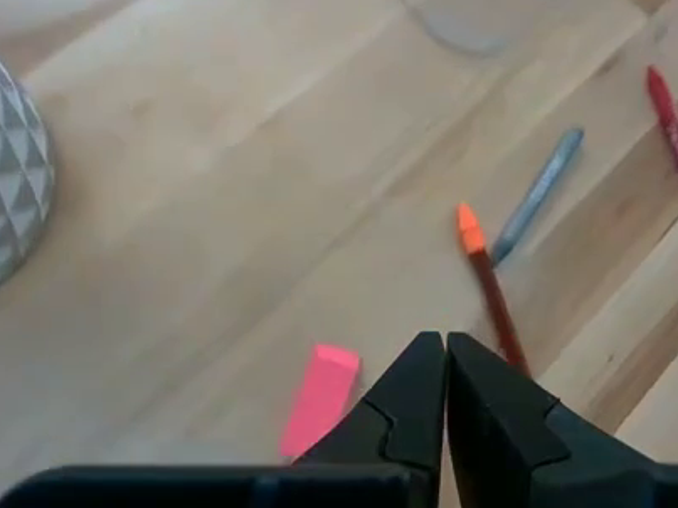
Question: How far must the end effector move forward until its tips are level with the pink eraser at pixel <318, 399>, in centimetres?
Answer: 11 cm

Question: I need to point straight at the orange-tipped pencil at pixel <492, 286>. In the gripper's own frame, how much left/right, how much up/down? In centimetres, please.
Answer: right: 3 cm and down: 4 cm

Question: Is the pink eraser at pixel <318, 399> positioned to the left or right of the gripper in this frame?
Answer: left

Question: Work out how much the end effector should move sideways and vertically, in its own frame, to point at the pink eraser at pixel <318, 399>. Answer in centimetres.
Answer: left: 5 cm and down: 8 cm

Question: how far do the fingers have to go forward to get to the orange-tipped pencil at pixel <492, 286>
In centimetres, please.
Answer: 14 cm

